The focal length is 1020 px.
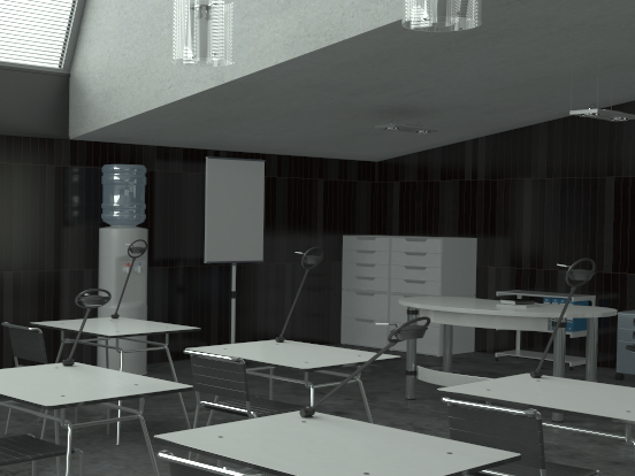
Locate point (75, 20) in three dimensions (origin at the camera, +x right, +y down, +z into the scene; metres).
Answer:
(-2.00, -1.80, 8.31)

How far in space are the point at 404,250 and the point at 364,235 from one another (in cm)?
96

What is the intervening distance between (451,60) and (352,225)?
4.11 m

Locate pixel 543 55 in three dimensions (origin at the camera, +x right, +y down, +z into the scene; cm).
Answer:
(159, -129, 737)

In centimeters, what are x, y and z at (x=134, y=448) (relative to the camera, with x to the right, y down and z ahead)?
(-106, 122, 582)

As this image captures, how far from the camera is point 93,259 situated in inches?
341

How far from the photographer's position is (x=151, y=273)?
30.0ft

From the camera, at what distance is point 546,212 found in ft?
32.8

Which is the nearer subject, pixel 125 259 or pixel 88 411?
pixel 88 411

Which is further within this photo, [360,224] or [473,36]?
[360,224]

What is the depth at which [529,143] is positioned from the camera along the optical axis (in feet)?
33.2

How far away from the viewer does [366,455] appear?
3013mm

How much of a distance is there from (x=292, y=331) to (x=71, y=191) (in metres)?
3.04

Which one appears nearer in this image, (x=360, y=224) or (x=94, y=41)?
(x=94, y=41)

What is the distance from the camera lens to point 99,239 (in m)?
8.47

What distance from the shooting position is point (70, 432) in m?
3.85

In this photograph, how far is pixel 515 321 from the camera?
23.1 feet

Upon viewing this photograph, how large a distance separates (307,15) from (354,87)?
1.21 m

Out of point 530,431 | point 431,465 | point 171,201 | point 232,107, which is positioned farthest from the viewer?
point 171,201

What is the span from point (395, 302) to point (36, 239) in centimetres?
388

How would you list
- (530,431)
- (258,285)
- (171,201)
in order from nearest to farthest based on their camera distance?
(530,431) < (171,201) < (258,285)

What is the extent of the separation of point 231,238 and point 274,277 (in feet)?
3.64

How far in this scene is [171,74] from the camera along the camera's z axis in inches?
297
